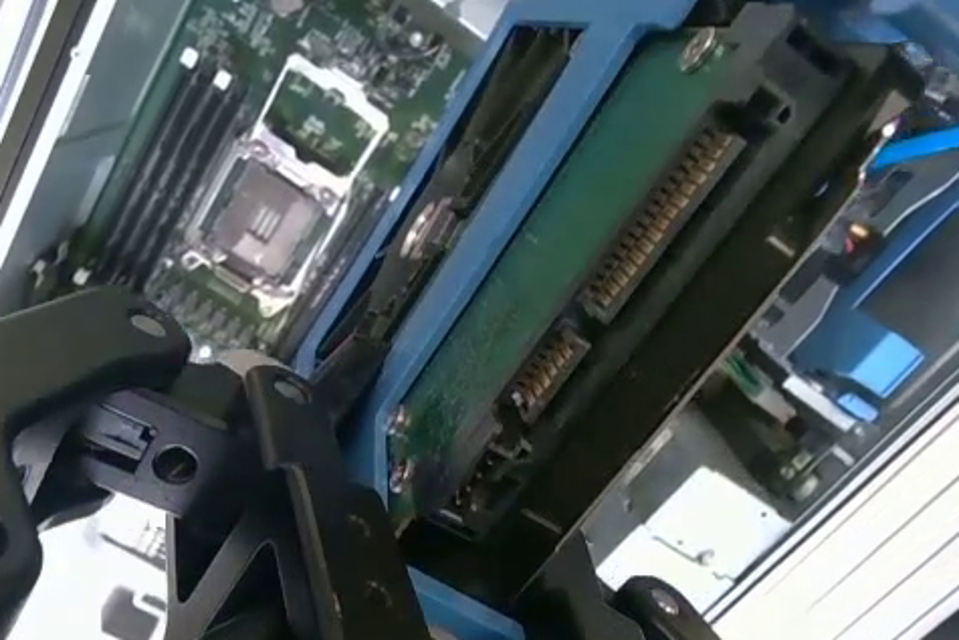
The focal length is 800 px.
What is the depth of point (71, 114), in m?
0.35
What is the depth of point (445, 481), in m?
0.11
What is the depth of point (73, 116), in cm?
35.5
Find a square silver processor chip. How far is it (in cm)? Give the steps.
Location: (263, 229)
Endpoints: (237, 273), (288, 181)
Apparent size = √((288 - 237)² + (273 - 181)²) = 105 px
True size ≈ 6.7 cm
Depth = focal length · true size / apparent size = 800 · 6.7 / 105 = 51.0 cm
